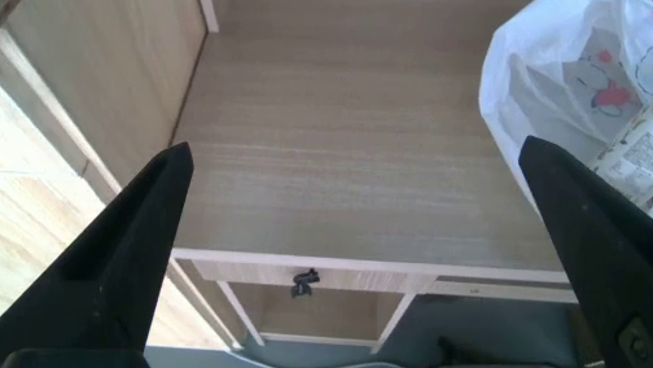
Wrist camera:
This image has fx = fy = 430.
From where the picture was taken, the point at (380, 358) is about 104.0 cm away.
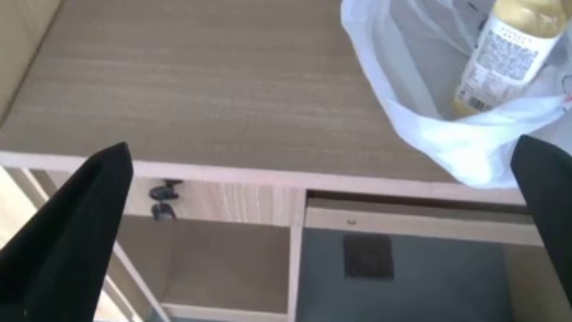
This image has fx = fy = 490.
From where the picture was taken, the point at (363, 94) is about 54.3 cm away.
